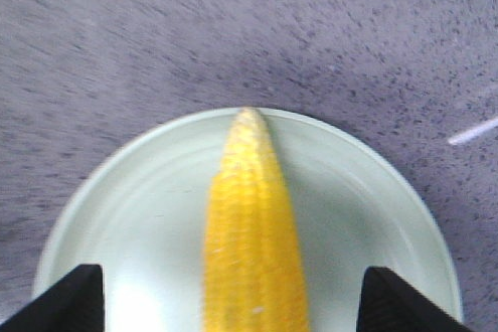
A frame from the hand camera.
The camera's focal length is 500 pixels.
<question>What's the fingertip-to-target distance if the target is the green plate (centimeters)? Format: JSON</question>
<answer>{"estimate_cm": 13.6}</answer>
